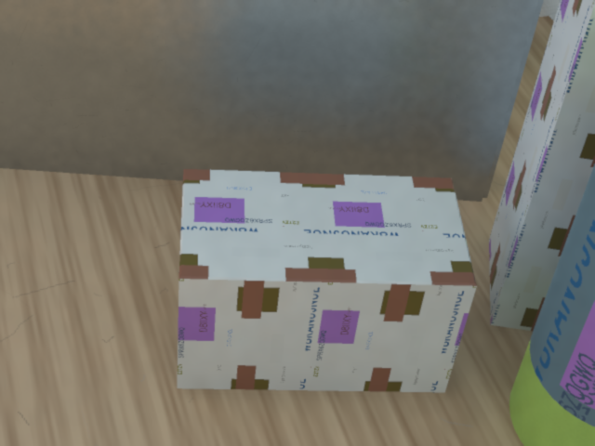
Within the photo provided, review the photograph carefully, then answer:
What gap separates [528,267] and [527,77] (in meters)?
0.223

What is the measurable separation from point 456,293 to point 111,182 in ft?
0.718

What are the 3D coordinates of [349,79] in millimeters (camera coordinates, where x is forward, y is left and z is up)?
(536, -26, 72)

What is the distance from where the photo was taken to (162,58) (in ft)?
1.730

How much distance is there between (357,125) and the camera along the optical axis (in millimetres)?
556

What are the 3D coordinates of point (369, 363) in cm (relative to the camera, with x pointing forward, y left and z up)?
(47.5, -3.2, -6.3)

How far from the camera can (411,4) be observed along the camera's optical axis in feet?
1.658

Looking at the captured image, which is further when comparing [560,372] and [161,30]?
[161,30]

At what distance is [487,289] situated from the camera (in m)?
0.544

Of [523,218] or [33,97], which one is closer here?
[523,218]

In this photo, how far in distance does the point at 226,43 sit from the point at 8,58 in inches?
4.27

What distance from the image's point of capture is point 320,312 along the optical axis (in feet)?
1.475

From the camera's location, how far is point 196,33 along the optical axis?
20.37 inches

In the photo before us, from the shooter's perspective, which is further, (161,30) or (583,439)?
(161,30)

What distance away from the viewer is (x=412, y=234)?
0.461 meters

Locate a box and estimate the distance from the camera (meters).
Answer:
(320, 282), 0.436 meters

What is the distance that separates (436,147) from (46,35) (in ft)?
0.682

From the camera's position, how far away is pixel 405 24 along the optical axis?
51.3 cm
